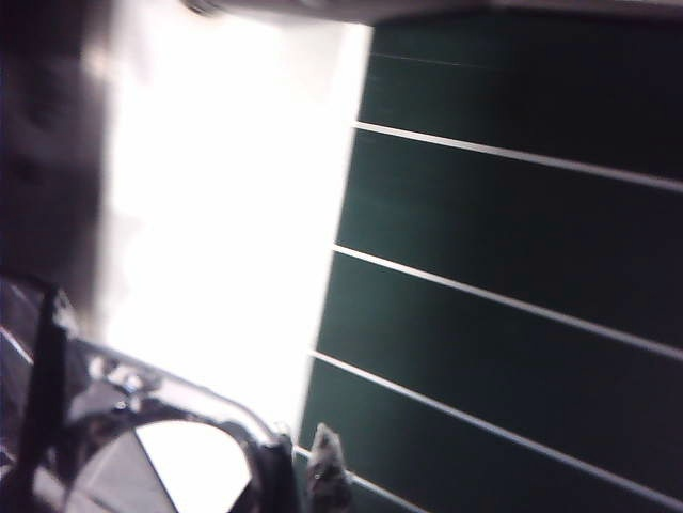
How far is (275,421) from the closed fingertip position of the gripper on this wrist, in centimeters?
26.4

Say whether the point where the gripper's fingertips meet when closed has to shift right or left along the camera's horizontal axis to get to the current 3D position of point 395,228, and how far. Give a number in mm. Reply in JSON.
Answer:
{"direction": "right", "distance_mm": 38}

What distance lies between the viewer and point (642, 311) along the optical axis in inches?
9.58

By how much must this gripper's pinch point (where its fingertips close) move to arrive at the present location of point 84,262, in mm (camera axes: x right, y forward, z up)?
(-104, 115, 34)

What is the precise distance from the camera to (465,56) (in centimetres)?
25.5

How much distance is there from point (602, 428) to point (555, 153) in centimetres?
14.9

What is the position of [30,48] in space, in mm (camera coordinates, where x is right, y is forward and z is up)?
(-109, 166, 71)

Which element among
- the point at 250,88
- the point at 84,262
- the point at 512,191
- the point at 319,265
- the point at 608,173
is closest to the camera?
the point at 84,262

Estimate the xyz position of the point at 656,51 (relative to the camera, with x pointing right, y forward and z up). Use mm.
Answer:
(139, 219, 91)

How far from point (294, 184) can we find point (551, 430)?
20.7 centimetres

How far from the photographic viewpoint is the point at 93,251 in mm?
213

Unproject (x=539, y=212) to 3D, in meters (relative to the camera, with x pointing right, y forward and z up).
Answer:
(0.100, 0.255, 0.022)

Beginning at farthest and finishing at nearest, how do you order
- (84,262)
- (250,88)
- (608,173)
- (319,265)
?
(319,265) → (250,88) → (608,173) → (84,262)

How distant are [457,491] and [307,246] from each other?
18.0 cm

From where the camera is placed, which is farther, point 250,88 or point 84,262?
point 250,88

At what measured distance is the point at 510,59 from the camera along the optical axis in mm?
246

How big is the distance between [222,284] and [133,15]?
0.162m

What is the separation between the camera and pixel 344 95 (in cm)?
27.9

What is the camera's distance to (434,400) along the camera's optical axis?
0.302 m

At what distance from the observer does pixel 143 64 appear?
21.5 centimetres

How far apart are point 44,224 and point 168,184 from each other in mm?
69

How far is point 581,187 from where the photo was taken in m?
0.244

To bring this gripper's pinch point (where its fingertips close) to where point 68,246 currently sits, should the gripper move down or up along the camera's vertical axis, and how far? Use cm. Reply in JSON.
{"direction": "up", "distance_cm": 4.1}

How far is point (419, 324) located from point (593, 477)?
0.410 ft

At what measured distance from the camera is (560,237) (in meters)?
0.253

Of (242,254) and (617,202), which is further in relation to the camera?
(242,254)
